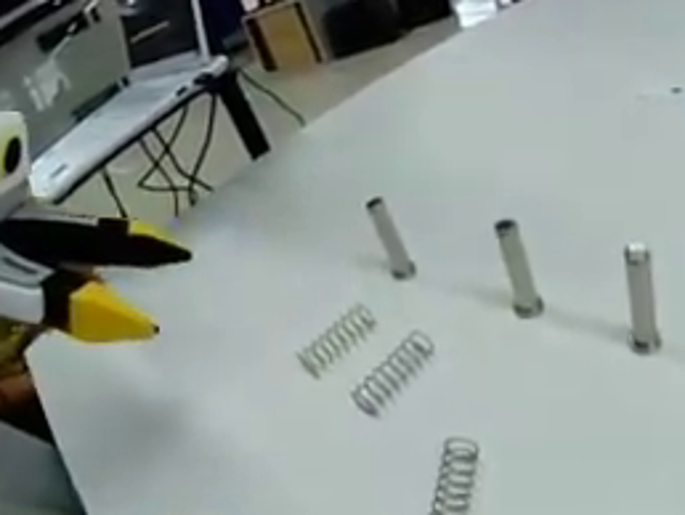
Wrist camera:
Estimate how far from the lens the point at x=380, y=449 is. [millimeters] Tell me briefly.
Estimated at 268 millimetres.
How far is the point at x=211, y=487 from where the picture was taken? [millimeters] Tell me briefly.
Depth: 295 millimetres.
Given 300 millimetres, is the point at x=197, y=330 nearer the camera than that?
No
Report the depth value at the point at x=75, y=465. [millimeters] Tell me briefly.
Somewhere near 366 millimetres.
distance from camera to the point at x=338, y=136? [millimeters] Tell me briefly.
Roughly 693 millimetres.
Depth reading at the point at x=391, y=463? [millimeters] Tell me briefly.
Estimated at 258 millimetres.
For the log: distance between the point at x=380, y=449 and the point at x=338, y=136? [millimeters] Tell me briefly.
Roughly 492 millimetres in a straight line.
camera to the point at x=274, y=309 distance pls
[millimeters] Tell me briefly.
It's about 421 millimetres away.
